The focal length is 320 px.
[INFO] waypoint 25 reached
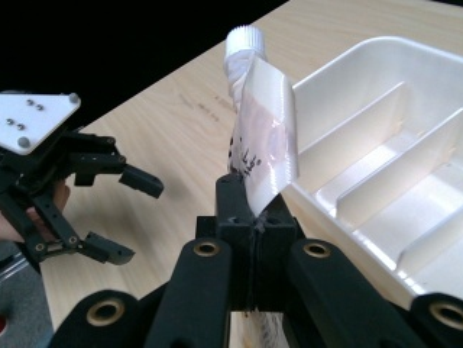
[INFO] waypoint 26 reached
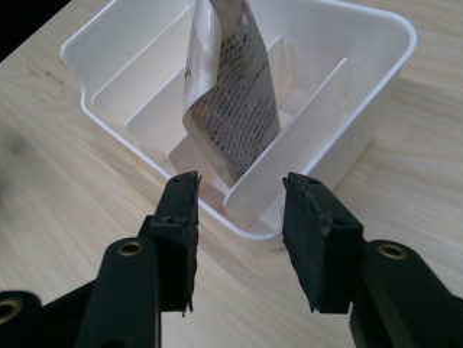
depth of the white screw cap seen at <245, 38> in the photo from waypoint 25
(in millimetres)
139 mm.
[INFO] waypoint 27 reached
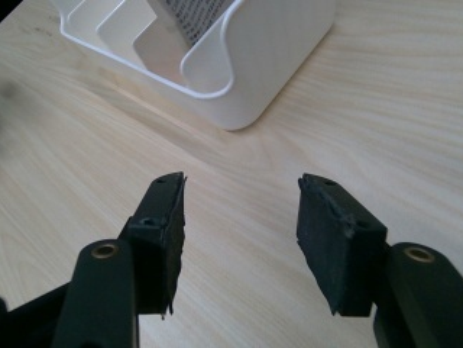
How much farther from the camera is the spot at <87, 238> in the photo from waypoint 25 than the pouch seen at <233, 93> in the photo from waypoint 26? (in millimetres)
71 mm.
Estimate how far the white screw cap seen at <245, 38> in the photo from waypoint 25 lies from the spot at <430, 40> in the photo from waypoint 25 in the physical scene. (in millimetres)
362 mm.
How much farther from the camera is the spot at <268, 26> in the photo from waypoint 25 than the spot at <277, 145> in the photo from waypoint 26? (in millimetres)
321 mm.
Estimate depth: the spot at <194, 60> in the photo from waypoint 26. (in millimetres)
114 mm.
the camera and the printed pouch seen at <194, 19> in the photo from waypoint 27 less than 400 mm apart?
Yes.
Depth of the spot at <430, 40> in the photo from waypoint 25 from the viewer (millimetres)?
395 mm.
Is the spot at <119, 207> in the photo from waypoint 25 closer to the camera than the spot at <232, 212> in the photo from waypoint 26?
No.
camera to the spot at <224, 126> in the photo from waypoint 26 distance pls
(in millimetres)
160 mm.
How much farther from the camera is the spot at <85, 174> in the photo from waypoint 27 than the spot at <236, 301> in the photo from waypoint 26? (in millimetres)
49 mm.
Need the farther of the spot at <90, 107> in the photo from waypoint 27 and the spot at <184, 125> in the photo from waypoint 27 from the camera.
The spot at <90, 107> in the photo from waypoint 27.
